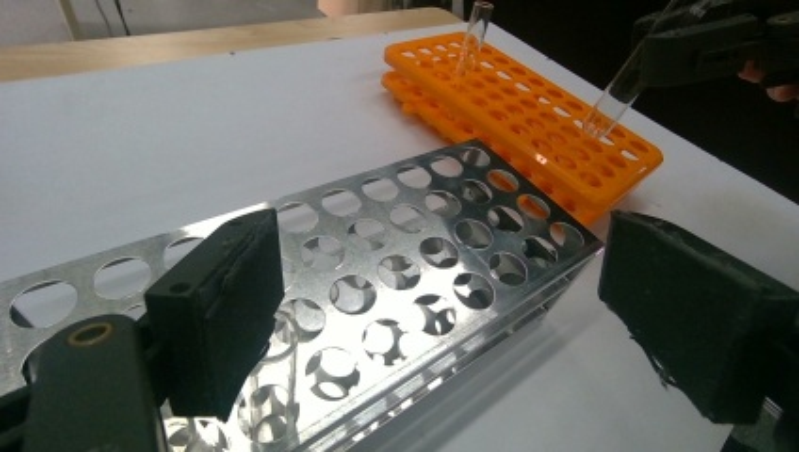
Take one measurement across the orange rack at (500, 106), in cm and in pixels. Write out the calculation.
Real size ~ 24.4 cm
Edges: (393, 45), (629, 190)
Apparent size = sqrt((629 - 393)**2 + (190 - 45)**2) = 277 px
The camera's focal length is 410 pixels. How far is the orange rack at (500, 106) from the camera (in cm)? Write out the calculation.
Depth = focal length * real size / apparent size = 410 * 24.4 / 277 = 36.1 cm
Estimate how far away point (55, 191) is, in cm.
25.9
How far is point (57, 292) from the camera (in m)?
0.15
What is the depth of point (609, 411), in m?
0.23
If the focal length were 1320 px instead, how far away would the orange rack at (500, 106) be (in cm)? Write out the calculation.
Depth = focal length * real size / apparent size = 1320 * 24.4 / 277 = 116.3 cm
